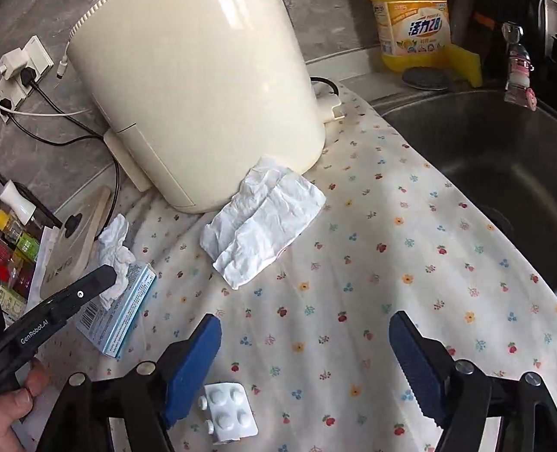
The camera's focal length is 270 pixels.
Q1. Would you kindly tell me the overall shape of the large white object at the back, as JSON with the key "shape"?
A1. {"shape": "rounded, roughly cylindrical"}

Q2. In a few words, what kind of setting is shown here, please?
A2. A kitchen counter beside a sink

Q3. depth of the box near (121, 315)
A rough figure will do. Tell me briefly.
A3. About 219 millimetres.

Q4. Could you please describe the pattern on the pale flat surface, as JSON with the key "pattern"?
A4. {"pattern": "speckled"}

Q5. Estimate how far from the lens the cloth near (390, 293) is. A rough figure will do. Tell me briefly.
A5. Maybe 157 millimetres.

